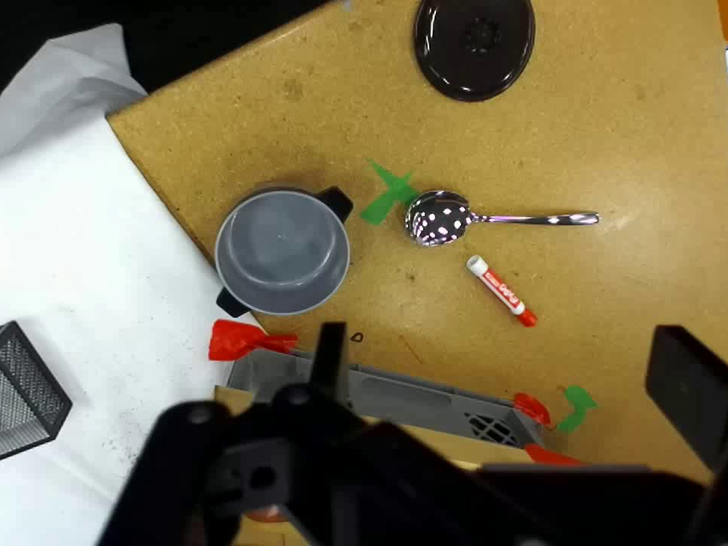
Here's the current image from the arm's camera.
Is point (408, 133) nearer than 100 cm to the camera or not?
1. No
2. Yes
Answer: 2.
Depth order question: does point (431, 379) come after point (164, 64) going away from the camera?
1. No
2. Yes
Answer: 1.
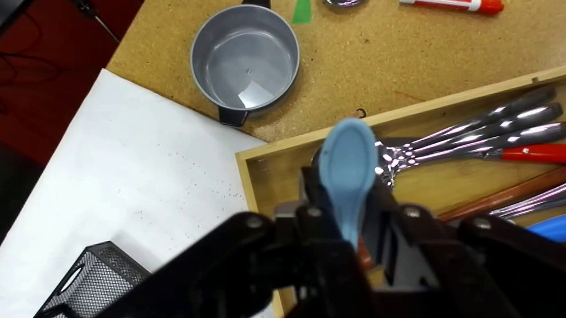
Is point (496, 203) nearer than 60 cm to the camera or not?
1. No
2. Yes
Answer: 2.
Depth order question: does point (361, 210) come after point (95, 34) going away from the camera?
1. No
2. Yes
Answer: 1.
